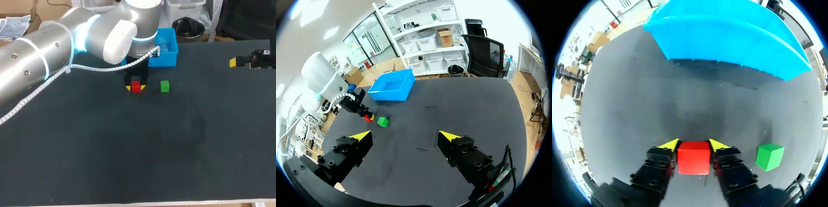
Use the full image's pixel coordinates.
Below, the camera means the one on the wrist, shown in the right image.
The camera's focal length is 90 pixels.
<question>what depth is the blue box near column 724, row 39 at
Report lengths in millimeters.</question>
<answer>67 mm.</answer>
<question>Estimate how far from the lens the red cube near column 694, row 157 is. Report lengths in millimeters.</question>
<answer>76 mm.</answer>
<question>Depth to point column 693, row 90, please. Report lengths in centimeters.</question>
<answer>10.9 cm.</answer>
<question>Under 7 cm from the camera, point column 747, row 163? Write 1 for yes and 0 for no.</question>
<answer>0</answer>
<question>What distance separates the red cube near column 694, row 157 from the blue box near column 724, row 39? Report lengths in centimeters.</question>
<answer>11.8 cm.</answer>
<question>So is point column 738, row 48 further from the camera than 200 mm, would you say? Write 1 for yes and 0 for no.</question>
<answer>0</answer>
